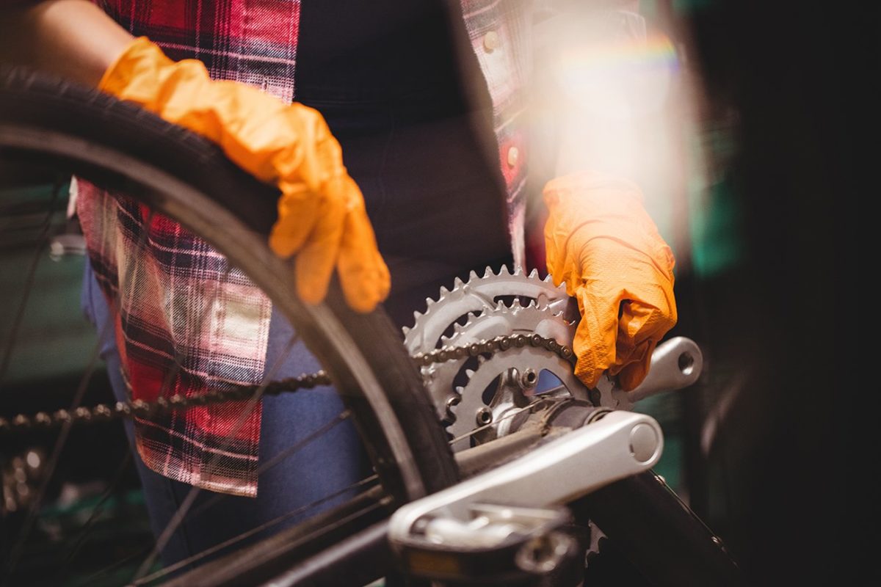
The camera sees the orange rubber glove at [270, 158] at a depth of 25.1 inches.
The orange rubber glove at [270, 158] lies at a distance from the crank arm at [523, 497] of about 9.9 inches.
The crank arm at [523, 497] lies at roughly 27.9 inches from the camera.
